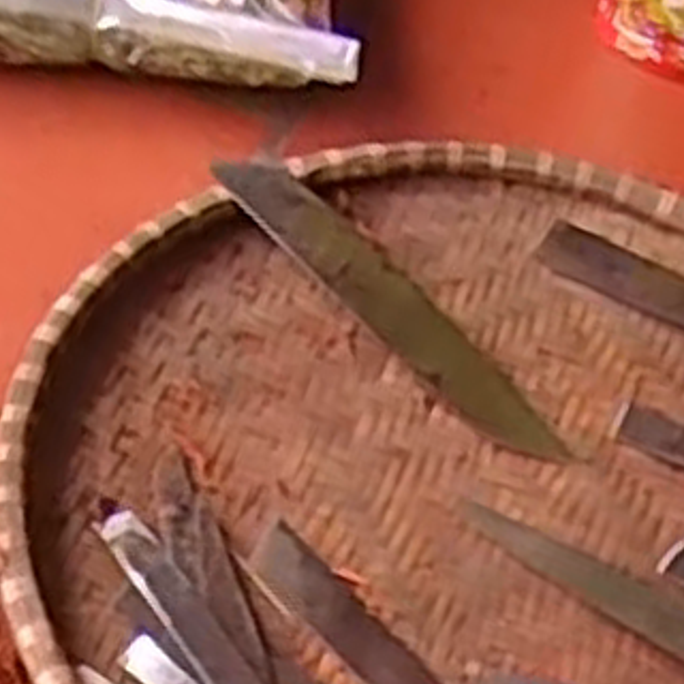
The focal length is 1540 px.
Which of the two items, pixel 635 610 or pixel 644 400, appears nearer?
pixel 635 610

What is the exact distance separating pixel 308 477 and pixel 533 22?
29.6 centimetres

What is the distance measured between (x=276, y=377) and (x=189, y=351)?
3.5 centimetres

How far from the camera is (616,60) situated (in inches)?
28.94

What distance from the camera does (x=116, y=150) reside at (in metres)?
0.66

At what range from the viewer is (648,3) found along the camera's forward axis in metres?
0.71

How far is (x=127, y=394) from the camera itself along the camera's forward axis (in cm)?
56.5

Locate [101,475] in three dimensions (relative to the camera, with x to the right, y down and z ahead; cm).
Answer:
(-8.5, 4.7, 53.9)

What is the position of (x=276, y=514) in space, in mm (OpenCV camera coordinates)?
(-23, 61, 544)

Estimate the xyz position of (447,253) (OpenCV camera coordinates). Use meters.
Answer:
(0.043, -0.036, 0.640)

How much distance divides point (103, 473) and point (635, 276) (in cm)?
23.3

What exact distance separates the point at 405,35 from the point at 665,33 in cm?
11.7

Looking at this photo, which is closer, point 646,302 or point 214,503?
point 214,503

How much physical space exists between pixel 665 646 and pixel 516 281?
0.17 metres

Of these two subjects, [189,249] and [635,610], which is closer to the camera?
[635,610]

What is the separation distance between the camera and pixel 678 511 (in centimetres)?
56.4

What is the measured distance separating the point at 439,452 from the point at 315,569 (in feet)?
0.24

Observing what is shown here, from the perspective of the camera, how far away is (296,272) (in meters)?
0.61

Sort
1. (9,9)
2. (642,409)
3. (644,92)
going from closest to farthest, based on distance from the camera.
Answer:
(642,409), (9,9), (644,92)

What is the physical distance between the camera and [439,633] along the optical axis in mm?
523

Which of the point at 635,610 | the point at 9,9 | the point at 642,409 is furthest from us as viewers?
the point at 9,9

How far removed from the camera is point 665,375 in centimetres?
60.7

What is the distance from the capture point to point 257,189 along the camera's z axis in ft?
2.03
